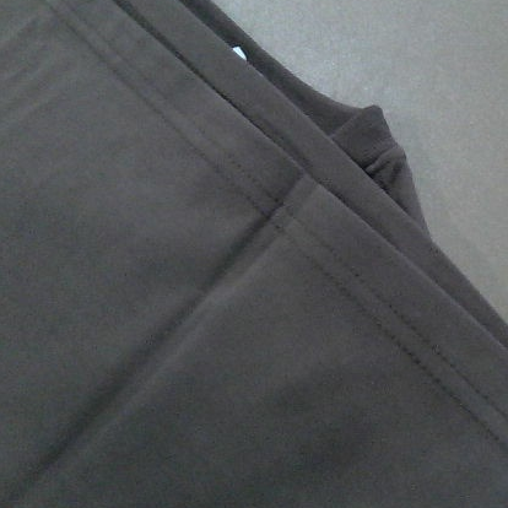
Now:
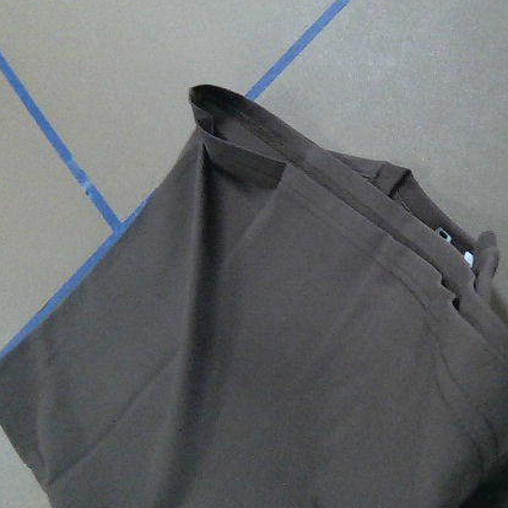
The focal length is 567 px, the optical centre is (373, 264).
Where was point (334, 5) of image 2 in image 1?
out of view
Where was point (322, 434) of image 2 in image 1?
out of view
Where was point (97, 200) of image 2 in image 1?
out of view
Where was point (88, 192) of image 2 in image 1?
out of view
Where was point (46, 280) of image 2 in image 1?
out of view
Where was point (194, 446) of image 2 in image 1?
out of view
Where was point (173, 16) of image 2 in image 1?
out of view
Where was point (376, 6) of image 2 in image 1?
out of view
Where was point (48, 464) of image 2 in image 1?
out of view
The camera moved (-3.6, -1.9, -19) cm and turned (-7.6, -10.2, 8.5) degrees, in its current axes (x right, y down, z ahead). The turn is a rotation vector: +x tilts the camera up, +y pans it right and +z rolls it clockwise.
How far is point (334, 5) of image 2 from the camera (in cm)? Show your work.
Same point in image 1: out of view, so can't triangulate
Depth by eye ≈ 44.6 cm
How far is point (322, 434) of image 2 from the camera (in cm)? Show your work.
Same point in image 1: out of view, so can't triangulate
Depth by eye ≈ 35.8 cm
